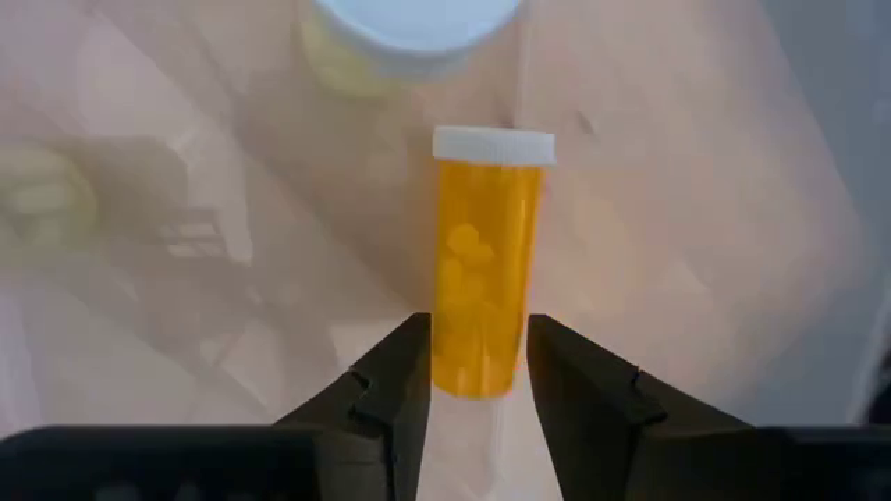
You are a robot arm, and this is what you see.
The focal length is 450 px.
the orange medicine bottle at (485, 272) depth from viewpoint (millimetres):
93
fingertip line-up move for the orange medicine bottle at (485, 272) (millimetres; use signs: + is right and up):
-2, 19
